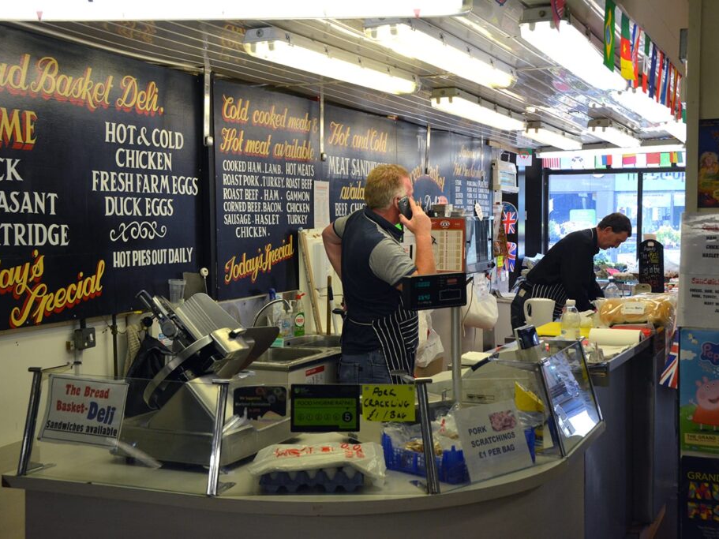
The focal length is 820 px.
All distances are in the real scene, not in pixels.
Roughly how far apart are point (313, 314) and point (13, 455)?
9.57ft

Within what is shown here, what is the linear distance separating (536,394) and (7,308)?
2.77 m

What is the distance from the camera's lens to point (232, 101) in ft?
19.0

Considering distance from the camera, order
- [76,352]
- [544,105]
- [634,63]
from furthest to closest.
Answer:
[544,105] → [634,63] → [76,352]

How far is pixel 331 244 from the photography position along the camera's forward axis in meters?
4.27

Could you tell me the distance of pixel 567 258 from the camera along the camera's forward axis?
6.04 metres

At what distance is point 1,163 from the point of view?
4.11 m

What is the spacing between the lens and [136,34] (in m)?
4.43

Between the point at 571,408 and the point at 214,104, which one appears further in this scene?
the point at 214,104

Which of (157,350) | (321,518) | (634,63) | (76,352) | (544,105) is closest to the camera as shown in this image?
(321,518)

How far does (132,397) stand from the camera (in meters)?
2.63

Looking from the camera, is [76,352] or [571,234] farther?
[571,234]

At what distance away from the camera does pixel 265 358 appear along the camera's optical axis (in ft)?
17.9

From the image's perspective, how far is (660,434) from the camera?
5140mm

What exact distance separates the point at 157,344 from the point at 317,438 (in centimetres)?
69

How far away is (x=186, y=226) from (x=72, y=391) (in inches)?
115

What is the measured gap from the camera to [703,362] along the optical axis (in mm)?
3406

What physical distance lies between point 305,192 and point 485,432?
4.41 m

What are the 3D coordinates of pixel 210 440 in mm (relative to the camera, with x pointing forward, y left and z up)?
(2539, 462, -530)

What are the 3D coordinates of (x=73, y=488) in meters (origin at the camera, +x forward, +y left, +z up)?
(2.60, 0.90, -0.69)

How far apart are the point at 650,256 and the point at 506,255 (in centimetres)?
359

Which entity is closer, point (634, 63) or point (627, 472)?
point (627, 472)

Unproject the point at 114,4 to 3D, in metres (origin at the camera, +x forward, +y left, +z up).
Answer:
(2.82, 0.84, 0.91)
